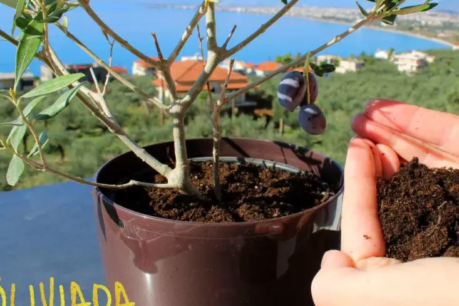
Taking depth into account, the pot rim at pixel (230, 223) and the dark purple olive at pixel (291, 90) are 4.8 inches apart.
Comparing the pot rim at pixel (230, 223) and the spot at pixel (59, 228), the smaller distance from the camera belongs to the pot rim at pixel (230, 223).
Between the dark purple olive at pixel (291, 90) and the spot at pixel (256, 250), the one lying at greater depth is the dark purple olive at pixel (291, 90).
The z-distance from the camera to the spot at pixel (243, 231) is 15.5 inches.
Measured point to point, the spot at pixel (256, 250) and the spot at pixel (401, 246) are 4.6 inches apart.
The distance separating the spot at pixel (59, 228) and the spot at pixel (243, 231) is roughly 14.2 inches.
